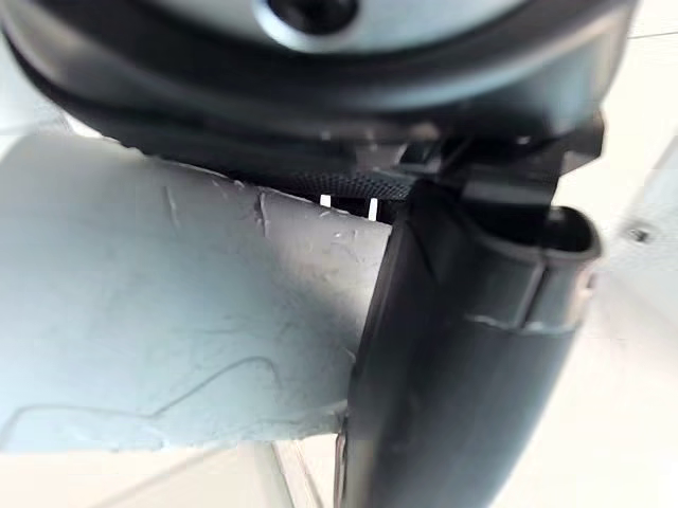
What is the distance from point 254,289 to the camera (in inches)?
3.13

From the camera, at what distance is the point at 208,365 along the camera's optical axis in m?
0.073

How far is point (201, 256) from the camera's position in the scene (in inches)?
3.03

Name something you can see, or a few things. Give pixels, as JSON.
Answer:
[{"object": "cup", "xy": [159, 318]}]

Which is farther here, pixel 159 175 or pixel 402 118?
pixel 159 175

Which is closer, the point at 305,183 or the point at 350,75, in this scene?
the point at 350,75

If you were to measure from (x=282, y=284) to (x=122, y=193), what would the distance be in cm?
4.1

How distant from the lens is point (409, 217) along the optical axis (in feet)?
0.198

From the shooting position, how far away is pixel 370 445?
0.225 feet

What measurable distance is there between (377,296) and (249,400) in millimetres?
39

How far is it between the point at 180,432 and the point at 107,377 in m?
0.019

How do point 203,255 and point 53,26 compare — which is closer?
point 53,26

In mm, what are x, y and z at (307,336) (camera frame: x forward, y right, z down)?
(81, -12, 18)

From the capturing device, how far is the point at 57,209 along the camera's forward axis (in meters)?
0.068

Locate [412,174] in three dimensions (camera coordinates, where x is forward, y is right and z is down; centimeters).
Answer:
(6.2, 1.1, -1.8)

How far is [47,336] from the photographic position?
6.4cm

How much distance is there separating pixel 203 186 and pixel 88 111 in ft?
0.089

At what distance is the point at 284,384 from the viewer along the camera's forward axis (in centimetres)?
7.8
